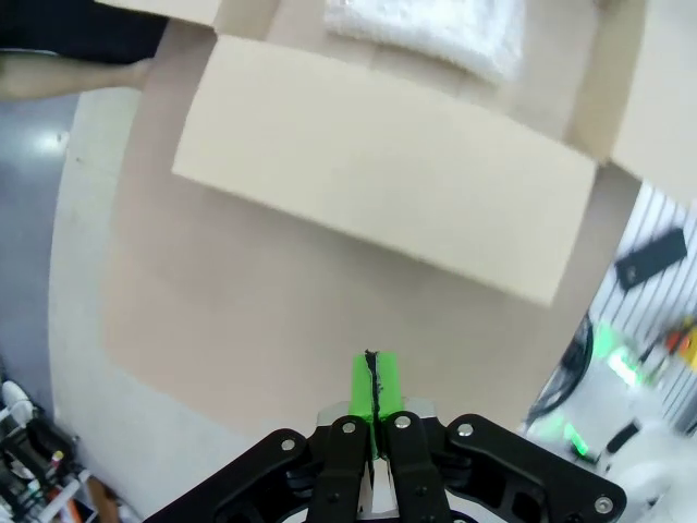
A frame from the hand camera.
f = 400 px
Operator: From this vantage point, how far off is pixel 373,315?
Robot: about 43.8 cm
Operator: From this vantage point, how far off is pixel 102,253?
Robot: about 146.8 cm
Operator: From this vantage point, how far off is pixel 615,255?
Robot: about 51.6 cm
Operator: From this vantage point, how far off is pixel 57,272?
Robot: about 154.8 cm
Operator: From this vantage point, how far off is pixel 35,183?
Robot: about 146.3 cm
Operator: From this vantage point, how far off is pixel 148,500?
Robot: about 183.7 cm
